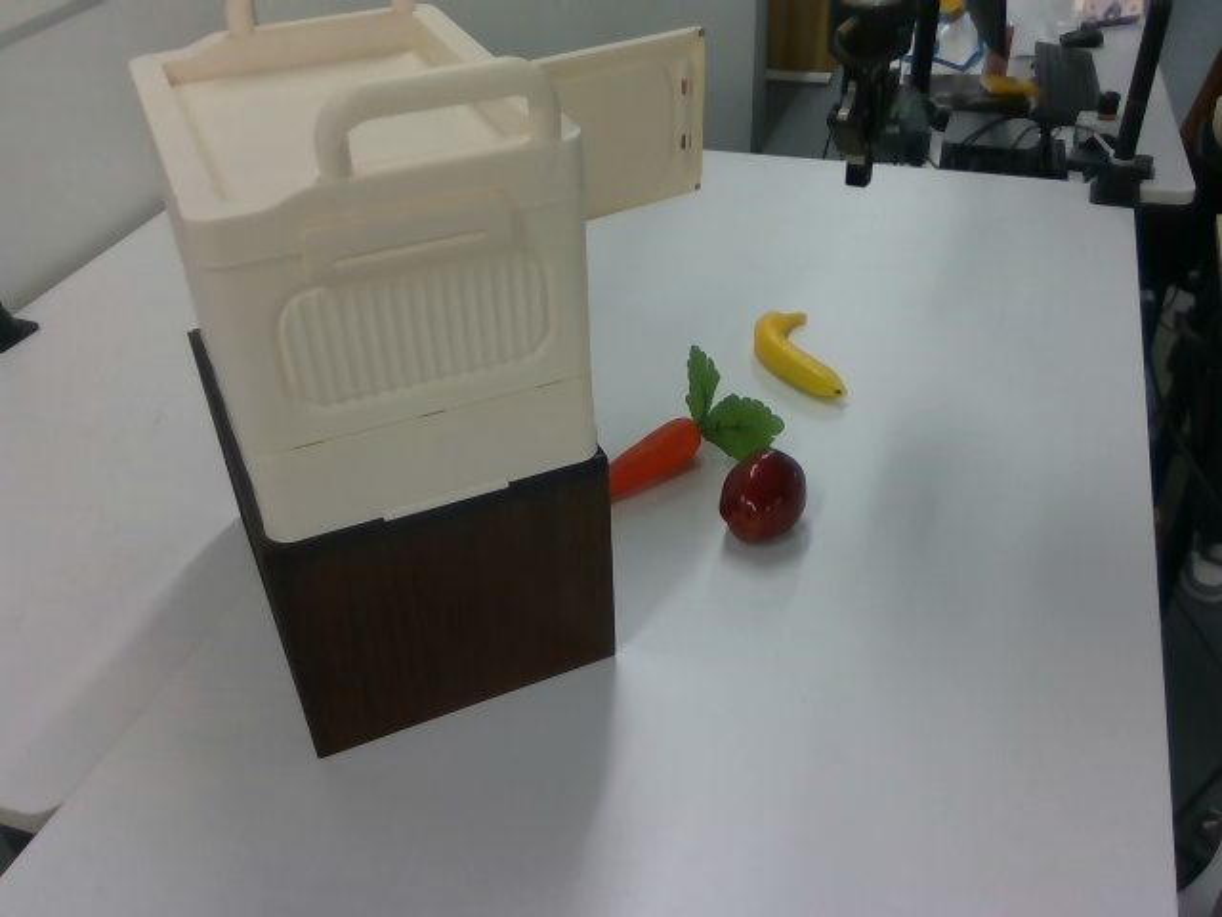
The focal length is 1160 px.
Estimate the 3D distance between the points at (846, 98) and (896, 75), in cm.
9.9
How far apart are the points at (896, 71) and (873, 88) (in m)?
0.07
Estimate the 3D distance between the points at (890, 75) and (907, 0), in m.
0.07
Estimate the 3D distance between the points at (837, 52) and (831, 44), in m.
0.01
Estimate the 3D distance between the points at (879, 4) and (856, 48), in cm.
4.0
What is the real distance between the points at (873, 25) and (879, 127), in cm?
12.1
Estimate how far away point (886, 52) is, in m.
1.01
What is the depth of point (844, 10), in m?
1.01
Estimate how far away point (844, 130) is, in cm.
105.6
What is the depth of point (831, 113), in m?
1.04
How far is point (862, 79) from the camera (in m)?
1.03
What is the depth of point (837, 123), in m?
1.04
